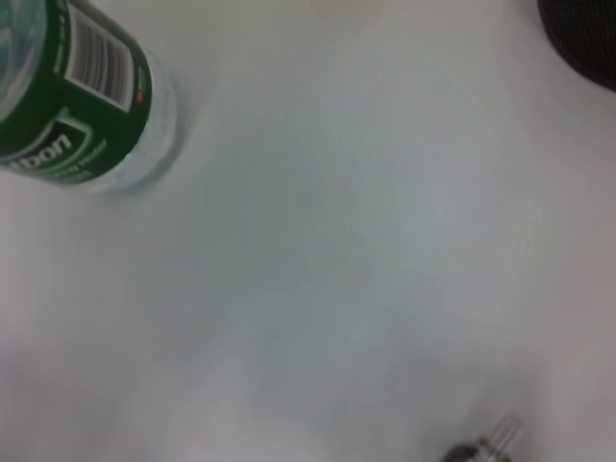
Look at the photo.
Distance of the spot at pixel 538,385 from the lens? approx. 18.5 cm
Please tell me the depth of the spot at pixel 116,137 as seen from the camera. approx. 18.2 cm
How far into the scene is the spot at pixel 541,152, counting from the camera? approx. 19.2 cm
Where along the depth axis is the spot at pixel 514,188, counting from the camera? approx. 19.3 cm
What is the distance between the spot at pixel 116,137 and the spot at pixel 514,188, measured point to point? approx. 12.9 cm
